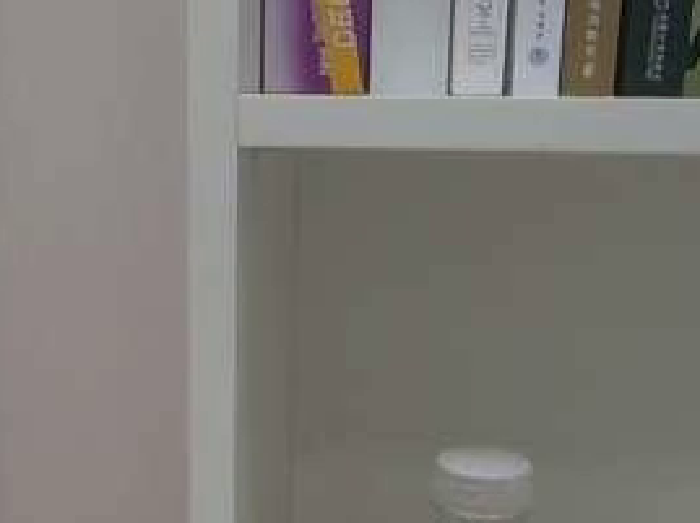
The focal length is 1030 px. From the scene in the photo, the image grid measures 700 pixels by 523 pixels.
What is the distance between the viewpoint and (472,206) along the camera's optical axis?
60.4 cm

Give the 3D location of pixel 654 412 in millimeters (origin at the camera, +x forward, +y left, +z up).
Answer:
(615, -176, -89)

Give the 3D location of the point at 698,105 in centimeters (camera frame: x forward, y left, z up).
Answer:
(35.7, -11.2, 4.9)

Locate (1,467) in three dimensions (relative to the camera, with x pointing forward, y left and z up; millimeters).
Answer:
(652, 232, -136)

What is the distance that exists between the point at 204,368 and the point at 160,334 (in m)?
0.27

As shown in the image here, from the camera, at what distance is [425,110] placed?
1.188 feet

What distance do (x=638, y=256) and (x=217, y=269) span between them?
313 millimetres

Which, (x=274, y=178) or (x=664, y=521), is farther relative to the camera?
(x=664, y=521)

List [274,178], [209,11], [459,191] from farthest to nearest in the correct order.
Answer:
[459,191] → [274,178] → [209,11]

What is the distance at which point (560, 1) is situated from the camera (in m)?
0.41

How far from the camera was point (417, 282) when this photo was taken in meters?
0.61

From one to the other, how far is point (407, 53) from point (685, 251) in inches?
10.23

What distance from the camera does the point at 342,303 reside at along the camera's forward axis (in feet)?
2.02

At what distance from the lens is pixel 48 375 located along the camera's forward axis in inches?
25.24

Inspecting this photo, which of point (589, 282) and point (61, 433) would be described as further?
point (61, 433)

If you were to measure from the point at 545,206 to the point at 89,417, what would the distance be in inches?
12.13

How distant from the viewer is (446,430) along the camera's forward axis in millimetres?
622

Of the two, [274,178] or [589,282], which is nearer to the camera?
[274,178]

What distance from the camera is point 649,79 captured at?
409 mm

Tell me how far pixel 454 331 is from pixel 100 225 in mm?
224

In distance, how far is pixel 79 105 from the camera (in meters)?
0.62

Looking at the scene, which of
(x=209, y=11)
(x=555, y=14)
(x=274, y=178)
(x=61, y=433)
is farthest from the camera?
(x=61, y=433)

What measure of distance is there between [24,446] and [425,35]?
1.298ft
